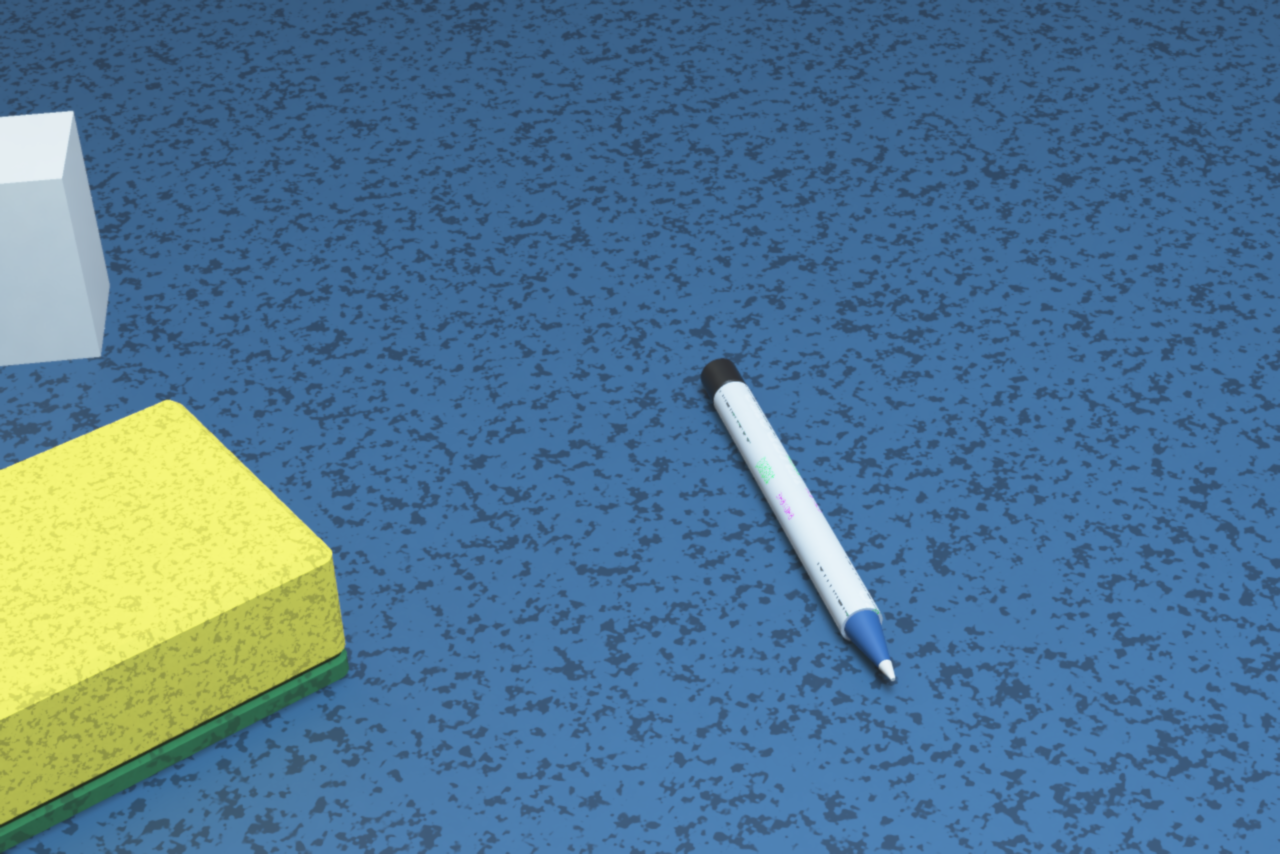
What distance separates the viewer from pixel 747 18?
2.279 feet

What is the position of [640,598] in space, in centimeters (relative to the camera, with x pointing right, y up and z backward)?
(0.0, -3.7, -47.7)

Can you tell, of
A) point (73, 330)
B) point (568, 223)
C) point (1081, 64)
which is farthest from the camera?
point (1081, 64)

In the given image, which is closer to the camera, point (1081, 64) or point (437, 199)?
point (437, 199)

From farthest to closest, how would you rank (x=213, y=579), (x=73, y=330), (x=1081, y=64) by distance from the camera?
(x=1081, y=64) → (x=73, y=330) → (x=213, y=579)

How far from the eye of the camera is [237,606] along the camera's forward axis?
0.430 metres

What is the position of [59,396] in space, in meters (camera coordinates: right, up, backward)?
(-0.144, 0.008, -0.543)

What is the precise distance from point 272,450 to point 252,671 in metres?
0.093

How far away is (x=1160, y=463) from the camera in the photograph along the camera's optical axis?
1.669 feet

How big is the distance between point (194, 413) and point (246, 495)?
0.288 ft

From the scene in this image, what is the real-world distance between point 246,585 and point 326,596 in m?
0.019

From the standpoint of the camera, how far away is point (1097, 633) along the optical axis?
1.521ft

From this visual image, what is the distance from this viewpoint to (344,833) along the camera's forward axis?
1.394 ft

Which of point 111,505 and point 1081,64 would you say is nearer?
point 111,505

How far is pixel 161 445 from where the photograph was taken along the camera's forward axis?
1.537ft

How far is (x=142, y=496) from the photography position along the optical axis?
45.5 cm

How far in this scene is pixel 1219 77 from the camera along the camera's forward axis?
0.655m

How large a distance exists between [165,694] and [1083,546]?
20.1cm

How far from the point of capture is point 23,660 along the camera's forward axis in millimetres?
416

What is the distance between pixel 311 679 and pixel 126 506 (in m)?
0.052

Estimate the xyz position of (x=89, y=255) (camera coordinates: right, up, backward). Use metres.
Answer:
(-0.139, 0.043, -0.554)

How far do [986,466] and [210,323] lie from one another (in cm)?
20.3
